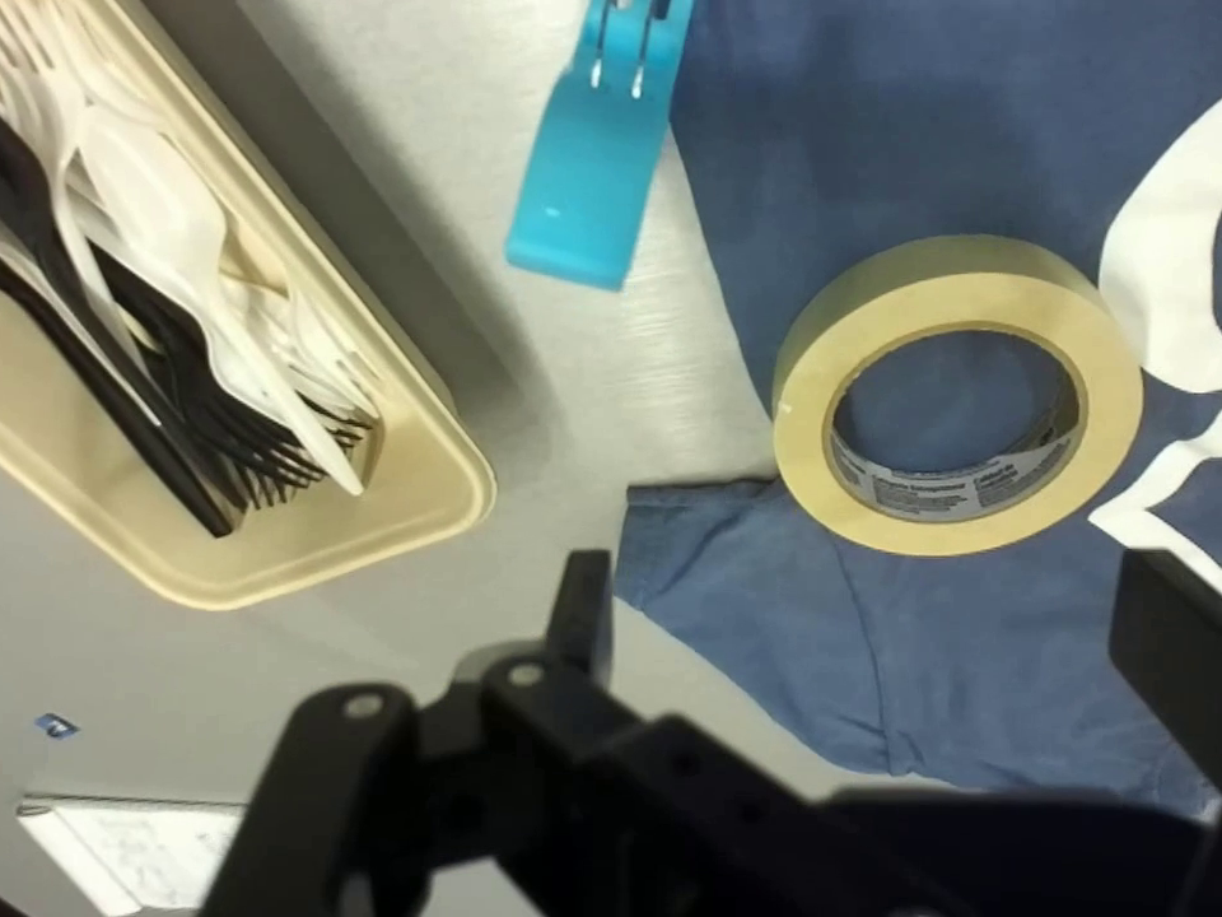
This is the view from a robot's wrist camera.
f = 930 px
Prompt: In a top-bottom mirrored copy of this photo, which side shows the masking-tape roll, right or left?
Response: right

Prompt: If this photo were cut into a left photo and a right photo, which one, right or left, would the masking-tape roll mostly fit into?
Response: right

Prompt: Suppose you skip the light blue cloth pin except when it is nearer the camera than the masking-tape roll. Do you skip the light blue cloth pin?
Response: no

